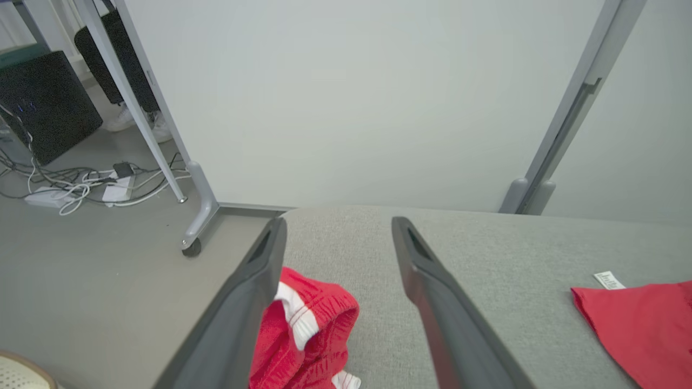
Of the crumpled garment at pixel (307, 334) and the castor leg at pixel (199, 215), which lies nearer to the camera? The crumpled garment.
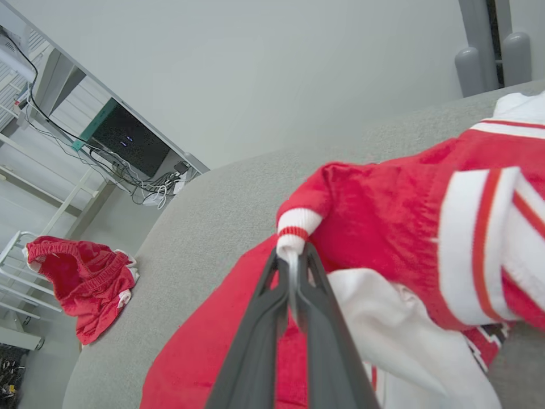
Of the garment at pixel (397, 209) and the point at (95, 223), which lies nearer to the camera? The garment at pixel (397, 209).
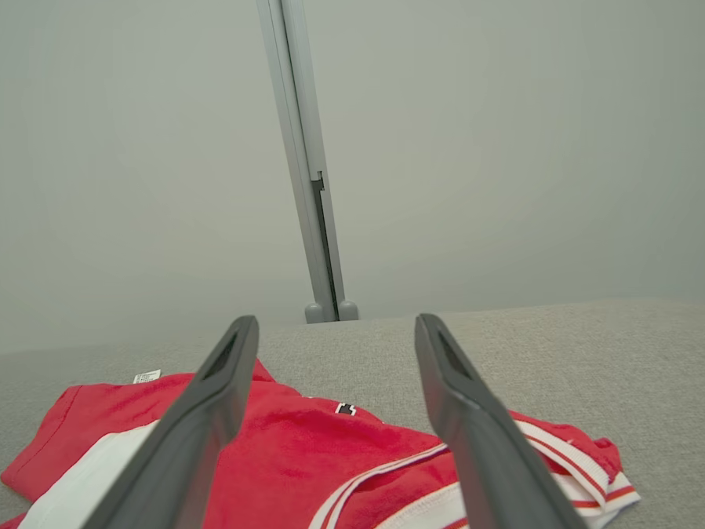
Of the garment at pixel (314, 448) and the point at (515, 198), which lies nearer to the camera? The garment at pixel (314, 448).
